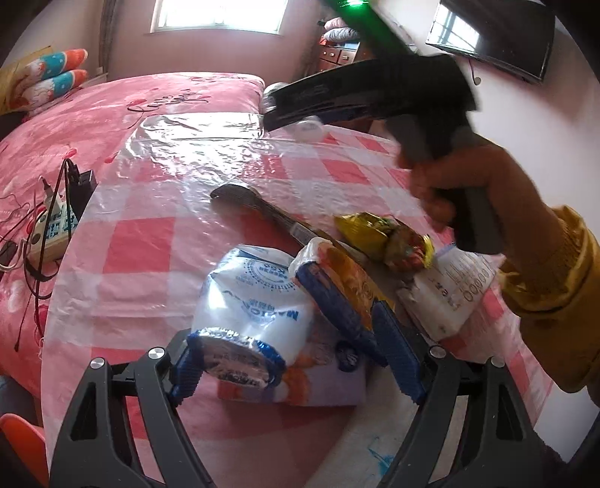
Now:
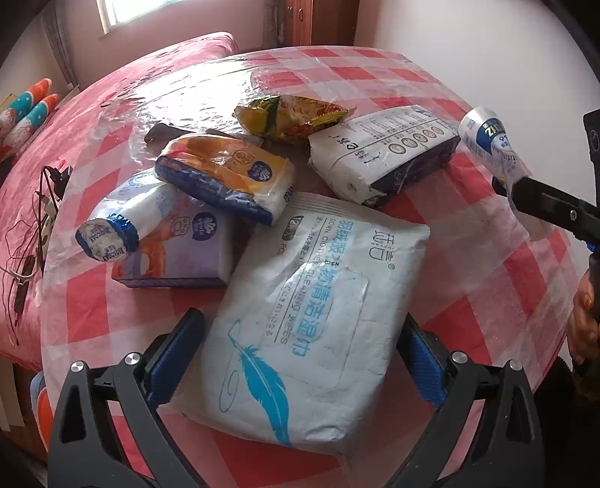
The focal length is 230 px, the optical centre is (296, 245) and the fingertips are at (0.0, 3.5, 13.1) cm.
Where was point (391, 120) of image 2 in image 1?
[459, 262]
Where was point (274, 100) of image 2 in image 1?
[392, 226]
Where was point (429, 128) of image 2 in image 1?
[480, 271]
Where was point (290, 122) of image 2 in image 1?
[398, 251]
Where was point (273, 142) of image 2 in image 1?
[372, 261]
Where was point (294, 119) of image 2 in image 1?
[402, 249]
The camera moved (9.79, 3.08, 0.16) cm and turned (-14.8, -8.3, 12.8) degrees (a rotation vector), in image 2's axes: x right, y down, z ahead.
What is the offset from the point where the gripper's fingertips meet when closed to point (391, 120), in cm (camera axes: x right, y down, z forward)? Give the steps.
Match in image 1: (459, 262)
Lens distortion: too large to triangulate
Depth ≈ 14.2 cm
Right of the camera ≈ 7.0 cm
Down from the camera ≈ -9.2 cm
Offset = (right, down, depth) - fingertips = (7.0, -9.2, 14.2) - (0.0, 3.5, 13.1) = (7.0, -12.7, 1.1) cm
Is that point where the fingertips would close? no
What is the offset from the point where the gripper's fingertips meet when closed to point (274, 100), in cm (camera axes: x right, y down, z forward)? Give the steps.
Match in image 1: (392, 226)
Lens distortion: large, but it has little effect on this depth
With the camera's turn undone = (392, 226) rotated by (14.8, 8.3, -12.8) degrees = (428, 131)
Disparity in x = 428 - 274 = 154 px
Pixels from centre = 428 - 296 = 132 px
Depth = (focal length * move right - pixels from centre * move ahead) / disparity = (230 * 9.79 - 132 * 0.16) / 154 = (2251.7 - 21.12) / 154 = 2230.58 / 154 = 14.5 cm
Right of the camera ≈ -1.6 cm
Down from the camera ≈ -10.7 cm
Offset = (right, down, depth) - fingertips = (-1.6, -10.7, 14.5) - (0.0, 3.5, 13.1) = (-1.6, -14.2, 1.4) cm
Is that point where the fingertips would close? no
